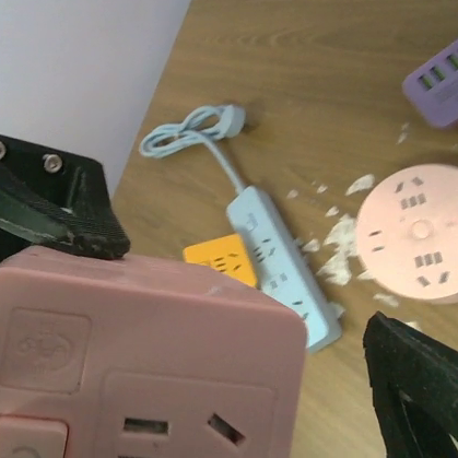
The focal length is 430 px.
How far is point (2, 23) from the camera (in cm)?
61.5
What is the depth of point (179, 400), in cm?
7.4
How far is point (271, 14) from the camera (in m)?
0.54
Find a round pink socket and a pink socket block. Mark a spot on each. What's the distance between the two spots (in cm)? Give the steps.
Round pink socket: pixel (433, 225), depth ≈ 30.6 cm
Pink socket block: pixel (139, 356), depth ≈ 7.3 cm
Gap in the image plane ≈ 19.5 cm
Depth gap = 30.6 - 7.3 = 23.3 cm
Distance = √(gap in the image plane² + depth gap²) = √(19.5² + 23.3²) = 30.4 cm
